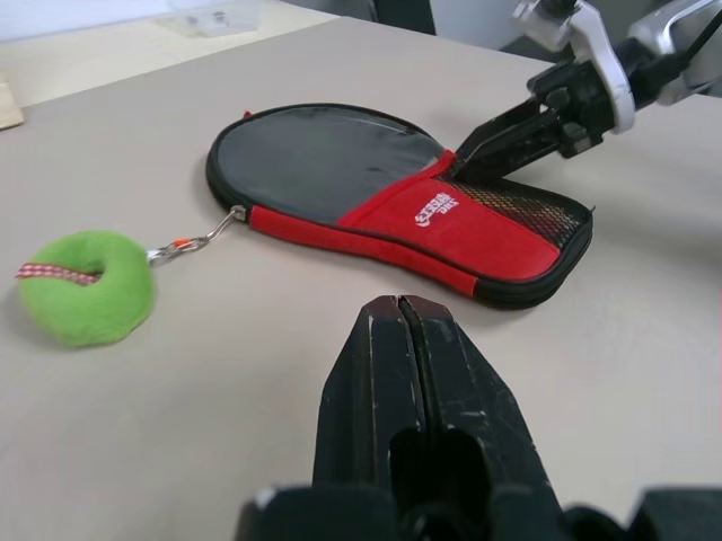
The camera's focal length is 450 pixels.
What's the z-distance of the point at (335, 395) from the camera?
About 0.071 m
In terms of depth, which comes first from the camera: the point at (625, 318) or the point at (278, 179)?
The point at (625, 318)
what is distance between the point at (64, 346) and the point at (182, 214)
About 0.106 m
